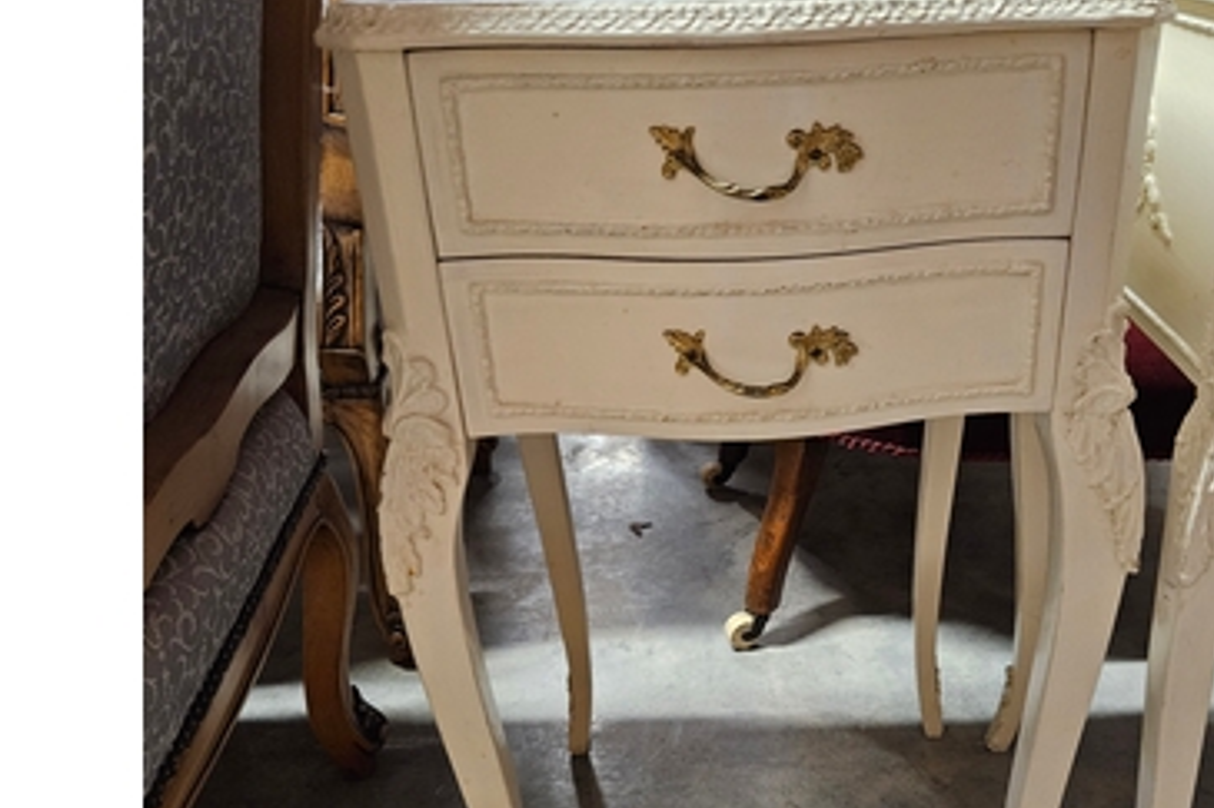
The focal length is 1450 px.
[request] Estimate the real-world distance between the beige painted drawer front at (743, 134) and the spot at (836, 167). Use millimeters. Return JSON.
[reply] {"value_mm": 49}
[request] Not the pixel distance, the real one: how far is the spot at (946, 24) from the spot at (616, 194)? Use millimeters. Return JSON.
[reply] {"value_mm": 177}
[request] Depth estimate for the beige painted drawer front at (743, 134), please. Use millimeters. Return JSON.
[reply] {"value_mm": 701}
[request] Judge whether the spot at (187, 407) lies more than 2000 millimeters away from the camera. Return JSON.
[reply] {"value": false}
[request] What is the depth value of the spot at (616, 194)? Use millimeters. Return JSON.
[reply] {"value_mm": 712}
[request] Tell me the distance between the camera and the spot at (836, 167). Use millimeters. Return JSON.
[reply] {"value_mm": 711}
